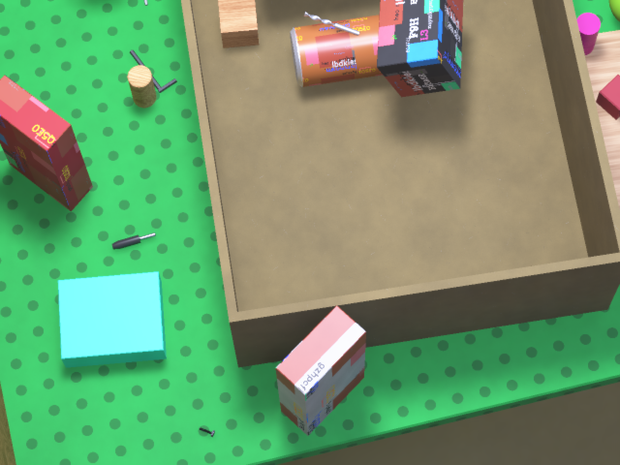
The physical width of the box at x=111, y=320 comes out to 0.11 m.
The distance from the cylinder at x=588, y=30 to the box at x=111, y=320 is 0.61 m.
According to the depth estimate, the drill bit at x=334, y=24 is 2.04 m from the camera.
